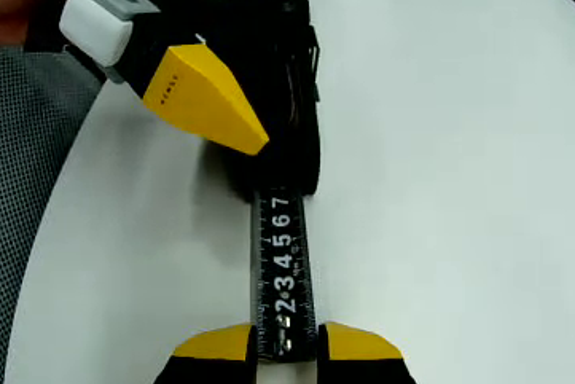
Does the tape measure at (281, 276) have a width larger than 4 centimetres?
no
